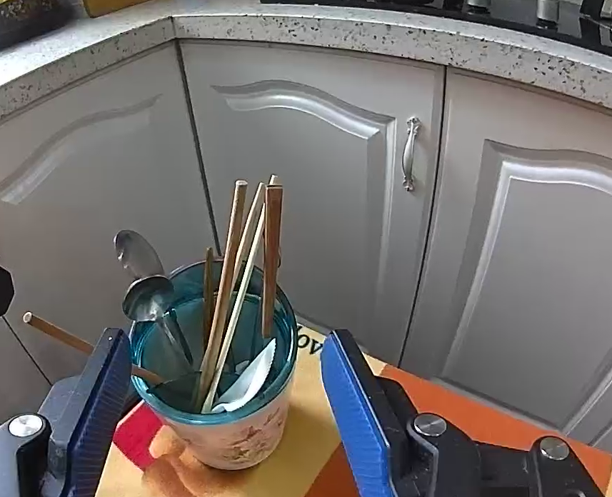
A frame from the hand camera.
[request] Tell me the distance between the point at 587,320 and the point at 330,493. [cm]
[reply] about 46.4 cm
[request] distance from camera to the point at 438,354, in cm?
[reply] about 77.2 cm
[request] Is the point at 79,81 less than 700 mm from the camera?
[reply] yes
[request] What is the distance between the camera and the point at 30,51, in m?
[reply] about 0.571 m
